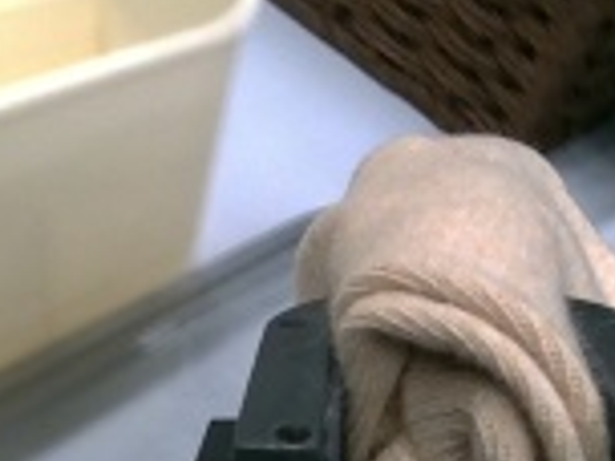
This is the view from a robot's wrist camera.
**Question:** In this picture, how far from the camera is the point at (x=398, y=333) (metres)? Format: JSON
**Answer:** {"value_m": 0.083}

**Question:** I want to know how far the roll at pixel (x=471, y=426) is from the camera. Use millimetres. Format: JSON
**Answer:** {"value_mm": 82}

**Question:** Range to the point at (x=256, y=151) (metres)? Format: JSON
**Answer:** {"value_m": 0.273}

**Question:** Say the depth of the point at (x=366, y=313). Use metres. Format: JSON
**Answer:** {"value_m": 0.084}

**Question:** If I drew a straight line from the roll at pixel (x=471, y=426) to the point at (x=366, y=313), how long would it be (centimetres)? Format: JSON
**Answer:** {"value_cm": 1.5}

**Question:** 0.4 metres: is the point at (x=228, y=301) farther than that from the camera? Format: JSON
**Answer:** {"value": false}

